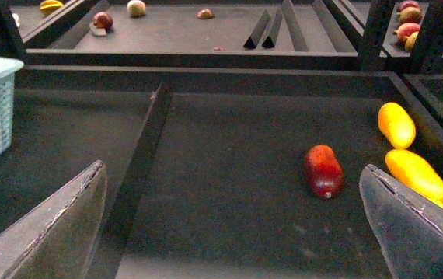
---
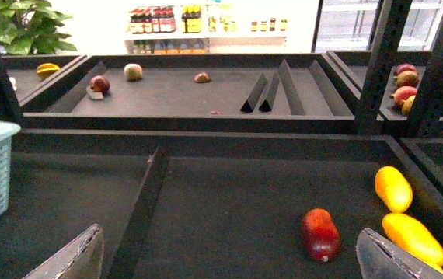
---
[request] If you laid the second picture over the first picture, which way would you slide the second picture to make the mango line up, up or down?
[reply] up
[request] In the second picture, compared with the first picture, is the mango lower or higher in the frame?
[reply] lower
